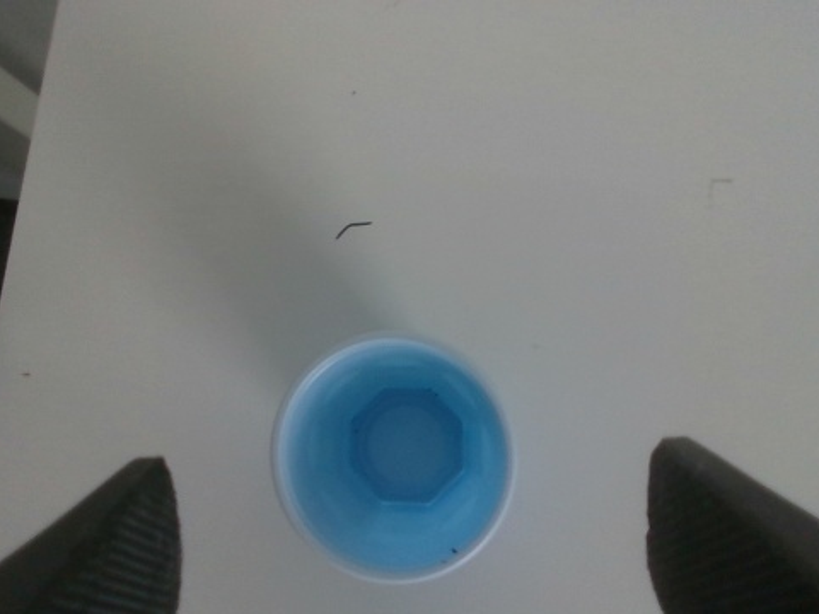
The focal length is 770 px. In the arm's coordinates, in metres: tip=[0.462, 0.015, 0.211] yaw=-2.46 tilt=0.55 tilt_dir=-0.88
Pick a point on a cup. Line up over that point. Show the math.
Cup: pixel (391, 452)
Spot straight below the gripper: (414, 476)
Gap right in the image ≈ -0.009 m
Gap up in the image ≈ 0.009 m
Image right, in the arm's axes = (cos(yaw), sin(yaw)) = (cos(-2.46), sin(-2.46)) = (-0.777, -0.630)
Image up, in the arm's axes = (-sin(yaw), cos(yaw)) = (0.630, -0.777)
Move = gap right × image right + gap up × image up = -0.009 × (-0.777, -0.630) + 0.009 × (0.630, -0.777) = (0.013, -0.001) m
Target = tip + move = (0.462, 0.015) + (0.013, -0.001) = (0.475, 0.014) m
Length of the move = √(0.013² + (-0.001)²) = 0.013 m
Already lined up (within 0.02 m)? 0.013 < 0.02, so yes
